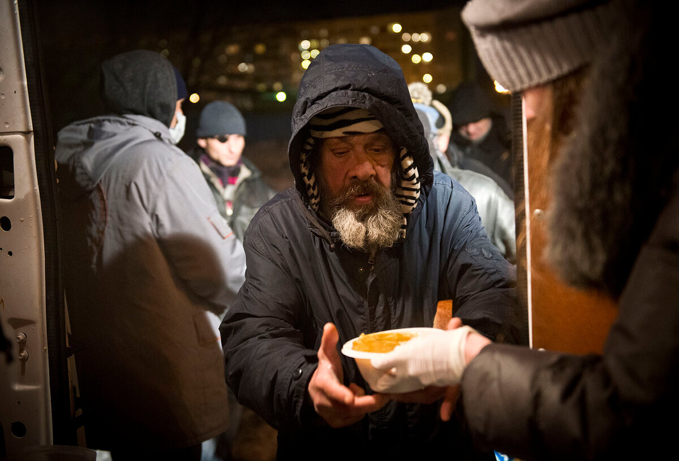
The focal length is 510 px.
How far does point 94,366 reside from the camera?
2344 mm

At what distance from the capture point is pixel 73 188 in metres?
2.31

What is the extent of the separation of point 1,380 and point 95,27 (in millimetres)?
1743

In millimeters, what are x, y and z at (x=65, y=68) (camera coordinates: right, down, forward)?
(-1399, -828, 2586)

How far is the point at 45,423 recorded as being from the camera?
6.76 ft

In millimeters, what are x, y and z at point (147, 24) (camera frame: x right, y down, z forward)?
(-1031, -1108, 2713)

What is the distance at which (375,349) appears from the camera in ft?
5.01

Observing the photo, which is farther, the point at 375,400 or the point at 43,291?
the point at 43,291

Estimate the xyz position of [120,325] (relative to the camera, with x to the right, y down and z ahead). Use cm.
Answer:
(-103, 45, 238)

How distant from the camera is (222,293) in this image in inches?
102

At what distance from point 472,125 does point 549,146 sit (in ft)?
7.88

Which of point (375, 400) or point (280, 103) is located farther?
point (280, 103)

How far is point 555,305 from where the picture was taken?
1517 mm

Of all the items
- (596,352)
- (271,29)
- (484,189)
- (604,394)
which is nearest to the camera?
(604,394)

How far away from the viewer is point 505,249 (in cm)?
243

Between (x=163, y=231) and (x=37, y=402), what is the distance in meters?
0.87

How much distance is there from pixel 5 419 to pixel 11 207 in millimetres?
869

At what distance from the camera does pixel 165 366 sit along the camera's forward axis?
8.04 ft

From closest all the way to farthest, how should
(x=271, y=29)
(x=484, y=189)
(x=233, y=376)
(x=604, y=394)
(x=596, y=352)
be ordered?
(x=604, y=394), (x=596, y=352), (x=233, y=376), (x=484, y=189), (x=271, y=29)

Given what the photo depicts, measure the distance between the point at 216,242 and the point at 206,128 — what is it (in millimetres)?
2502

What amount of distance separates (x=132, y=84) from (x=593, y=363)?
7.68 feet

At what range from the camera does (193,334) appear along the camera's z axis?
2.54 metres

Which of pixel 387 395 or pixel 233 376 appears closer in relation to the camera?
pixel 387 395
